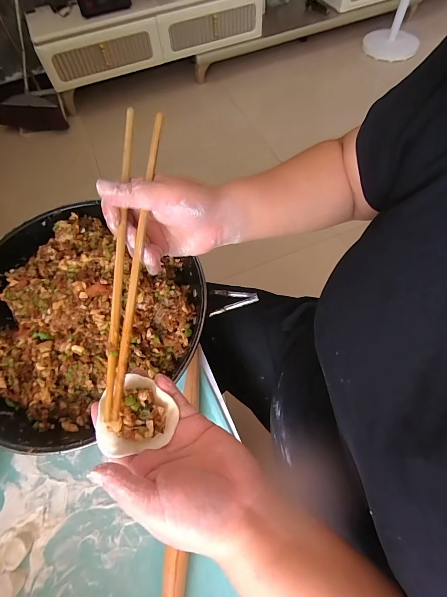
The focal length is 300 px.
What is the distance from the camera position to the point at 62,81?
5.156 ft

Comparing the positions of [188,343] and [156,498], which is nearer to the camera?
[156,498]

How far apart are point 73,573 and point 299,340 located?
1.190ft

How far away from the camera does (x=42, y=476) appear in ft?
1.179

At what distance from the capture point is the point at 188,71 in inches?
68.23

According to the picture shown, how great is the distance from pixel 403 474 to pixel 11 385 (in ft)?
1.321

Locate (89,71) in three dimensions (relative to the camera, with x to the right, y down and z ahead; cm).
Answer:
(-70.0, -118.7, 157.5)

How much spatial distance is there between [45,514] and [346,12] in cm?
251.9

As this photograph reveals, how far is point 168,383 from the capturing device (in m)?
0.252

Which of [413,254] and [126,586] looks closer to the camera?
[413,254]

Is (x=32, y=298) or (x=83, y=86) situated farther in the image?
(x=83, y=86)

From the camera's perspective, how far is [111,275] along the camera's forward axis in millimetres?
369

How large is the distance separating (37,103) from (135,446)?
203.3 centimetres

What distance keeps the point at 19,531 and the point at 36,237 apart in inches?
14.23

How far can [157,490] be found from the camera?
0.617 feet

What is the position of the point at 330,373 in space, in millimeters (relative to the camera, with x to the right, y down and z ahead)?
(83, 58, 232)

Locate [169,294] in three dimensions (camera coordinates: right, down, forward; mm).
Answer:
(-69, -6, 383)

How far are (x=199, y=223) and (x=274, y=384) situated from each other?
24.3 cm

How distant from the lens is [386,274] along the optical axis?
20.4cm

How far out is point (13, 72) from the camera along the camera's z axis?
168.5cm

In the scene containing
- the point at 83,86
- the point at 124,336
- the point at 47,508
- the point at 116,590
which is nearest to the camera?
the point at 124,336

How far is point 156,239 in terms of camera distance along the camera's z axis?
0.945 ft

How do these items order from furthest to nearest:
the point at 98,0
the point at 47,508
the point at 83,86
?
the point at 83,86
the point at 98,0
the point at 47,508
